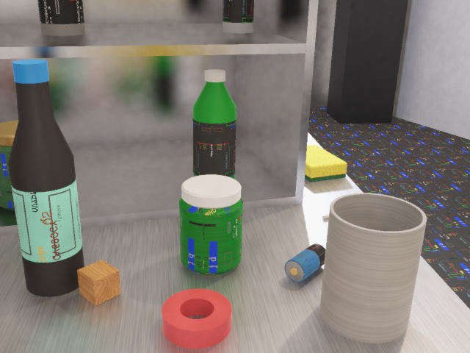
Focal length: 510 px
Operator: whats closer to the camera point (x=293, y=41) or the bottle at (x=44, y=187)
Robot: the bottle at (x=44, y=187)
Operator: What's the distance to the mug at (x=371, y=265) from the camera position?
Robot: 43.5 centimetres
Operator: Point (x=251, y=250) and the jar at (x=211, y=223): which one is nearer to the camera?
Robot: the jar at (x=211, y=223)
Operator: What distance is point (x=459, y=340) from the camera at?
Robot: 46.8 centimetres
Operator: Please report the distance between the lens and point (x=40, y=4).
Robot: 67.3 centimetres
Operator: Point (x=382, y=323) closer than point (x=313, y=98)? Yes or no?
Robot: yes
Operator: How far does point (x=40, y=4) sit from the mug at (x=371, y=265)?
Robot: 53.7 centimetres
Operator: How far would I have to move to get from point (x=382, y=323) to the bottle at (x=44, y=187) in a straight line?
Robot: 33.4 centimetres
